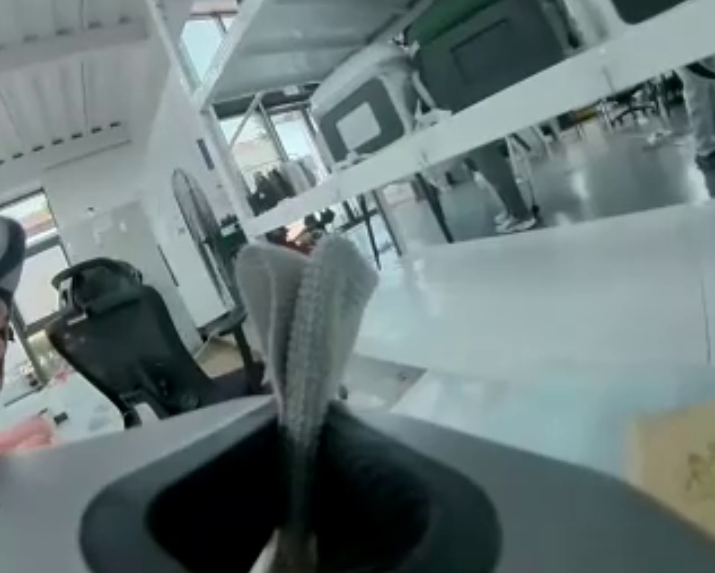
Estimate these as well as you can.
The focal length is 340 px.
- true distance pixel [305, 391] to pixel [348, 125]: 77 centimetres
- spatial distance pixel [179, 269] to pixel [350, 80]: 329 centimetres
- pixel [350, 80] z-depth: 67 centimetres
